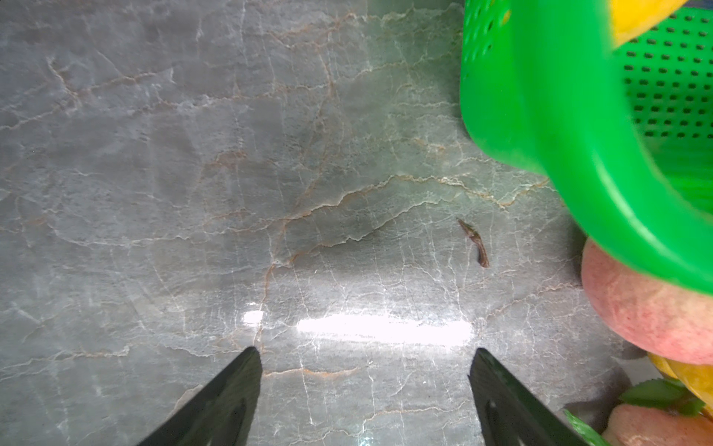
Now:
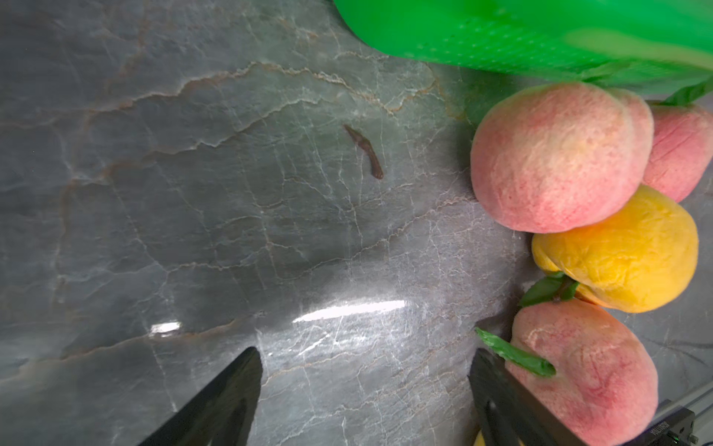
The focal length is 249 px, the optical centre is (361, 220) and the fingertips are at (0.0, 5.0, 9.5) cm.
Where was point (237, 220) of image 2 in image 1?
[366, 295]
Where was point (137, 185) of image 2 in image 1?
[306, 267]
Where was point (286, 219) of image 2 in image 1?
[402, 296]
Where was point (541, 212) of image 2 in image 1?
[666, 345]
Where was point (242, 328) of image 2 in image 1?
[360, 374]
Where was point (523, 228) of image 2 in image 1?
[639, 345]
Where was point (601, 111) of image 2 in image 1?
out of view
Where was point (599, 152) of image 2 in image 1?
out of view
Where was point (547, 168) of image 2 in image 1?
[680, 309]
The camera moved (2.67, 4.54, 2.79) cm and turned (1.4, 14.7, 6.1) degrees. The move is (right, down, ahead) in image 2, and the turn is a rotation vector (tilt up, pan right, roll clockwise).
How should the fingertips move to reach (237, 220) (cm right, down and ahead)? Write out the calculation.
In image 1: (366, 295)
Lens distortion: small, but non-square pixels can throw off triangulation
Depth ≈ 11.2 cm
Right of the camera = (x − centre x) × depth / focal length = (237 − 361) × 11.2 / 249 = -5.6 cm
Down from the camera = (y − centre y) × depth / focal length = (220 − 220) × 11.2 / 249 = 0.0 cm
Offset = (right, down, depth) − fingertips = (-5.6, 0.0, 11.2) − (0.0, 5.0, 9.5) = (-5.6, -5.0, 1.7) cm
If I closed now, would that point be between the fingertips? no
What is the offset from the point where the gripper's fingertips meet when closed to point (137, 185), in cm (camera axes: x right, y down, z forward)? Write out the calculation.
In image 1: (306, 267)
Lens distortion: small
Without the rotation = (306, 267) rotated by (-1.4, -14.7, -6.1) degrees = (239, 288)
Parallax in y = 288 − 185 = 103 px
Pixels from centre = 288 − 220 = 68 px
Depth = (focal length × move down − pixels from centre × move ahead) / parallax = (249 × 4.54 − 68 × 2.79) / 103 = (1130.46 − 189.72) / 103 = 940.74 / 103 = 9.1 cm
Right of the camera = (x − centre x) × depth / focal length = (137 − 361) × 9.1 / 249 = -8.2 cm
Down from the camera = (y − centre y) × depth / focal length = (185 − 220) × 9.1 / 249 = -1.3 cm
Offset = (right, down, depth) − fingertips = (-8.2, -1.3, 9.1) − (0.0, 5.0, 9.5) = (-8.2, -6.3, -0.4) cm
If I closed now, would that point be between the fingertips? no
